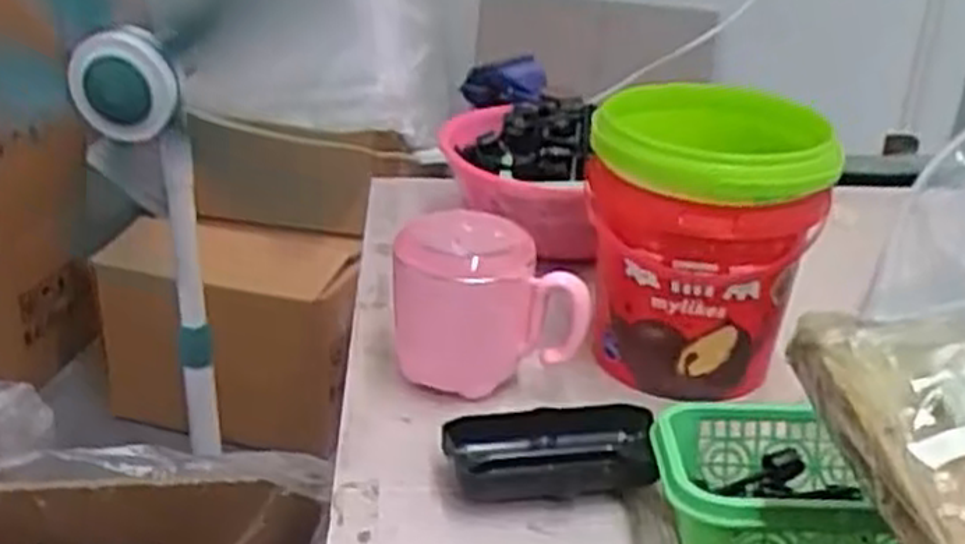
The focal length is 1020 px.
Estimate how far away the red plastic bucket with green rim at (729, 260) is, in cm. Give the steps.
Edges: (715, 84), (715, 401)
Real span ≈ 18.8 cm
Span in pixels = 401 - 84 = 317 px
Depth = focal length × real span / span in pixels = 1020 × 18.8 / 317 = 60.5 cm
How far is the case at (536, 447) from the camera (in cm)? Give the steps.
Edges: (445, 456), (651, 444)
Real span ≈ 10.6 cm
Span in pixels = √((651 - 445)² + (456 - 444)²) = 206 px
Depth = focal length × real span / span in pixels = 1020 × 10.6 / 206 = 52.5 cm
